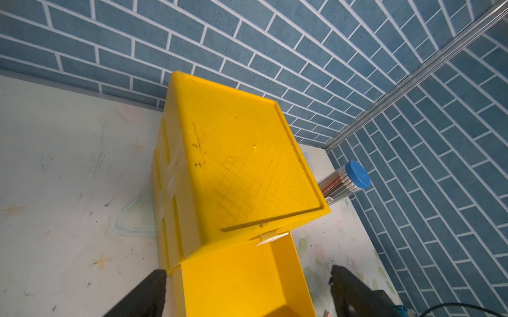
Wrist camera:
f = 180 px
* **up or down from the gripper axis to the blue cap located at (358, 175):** down
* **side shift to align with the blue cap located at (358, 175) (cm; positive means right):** 25.4
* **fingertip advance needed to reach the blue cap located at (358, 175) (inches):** 11.6
